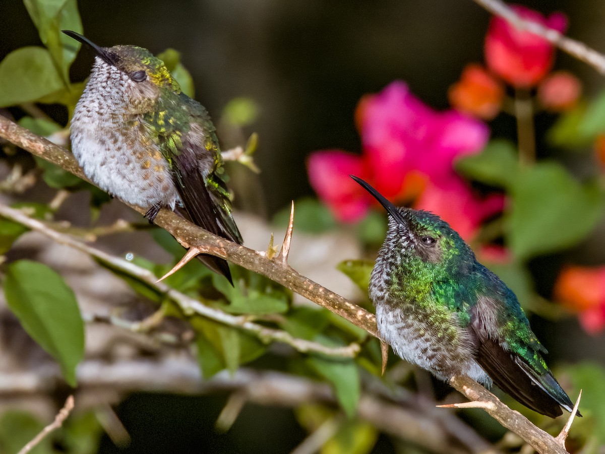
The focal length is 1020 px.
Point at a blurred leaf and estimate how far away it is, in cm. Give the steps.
Position in the image: (47, 312)
Endpoints: (17, 261), (75, 384)
Size in the image = sqrt((75 - 17)**2 + (384 - 261)**2) = 136 px
Physical size ~ 4.2 cm
Distance = focal length * physical size / size in the image = 1020 * 4.2 / 136 = 31.5 cm
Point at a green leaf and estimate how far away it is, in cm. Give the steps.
Position in the image: (251, 294)
Endpoints: (212, 283), (289, 303)
Size in the image = sqrt((289 - 212)**2 + (303 - 283)**2) = 80 px
Physical size ~ 2.5 cm
Distance = focal length * physical size / size in the image = 1020 * 2.5 / 80 = 31.9 cm
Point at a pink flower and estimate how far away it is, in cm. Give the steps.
Position in the image: (405, 161)
Endpoints: (311, 154), (501, 197)
Size in the image = sqrt((501 - 311)**2 + (197 - 154)**2) = 195 px
Physical size ~ 7.5 cm
Distance = focal length * physical size / size in the image = 1020 * 7.5 / 195 = 39.2 cm
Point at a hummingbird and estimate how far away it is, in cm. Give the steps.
Position in the image: (152, 142)
Endpoints: (68, 30), (232, 284)
Size in the image = sqrt((232 - 68)**2 + (284 - 30)**2) = 302 px
Physical size ~ 9.0 cm
Distance = focal length * physical size / size in the image = 1020 * 9.0 / 302 = 30.4 cm
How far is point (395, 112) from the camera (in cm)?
38.9
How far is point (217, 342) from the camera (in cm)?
34.0
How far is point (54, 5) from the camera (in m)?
0.310
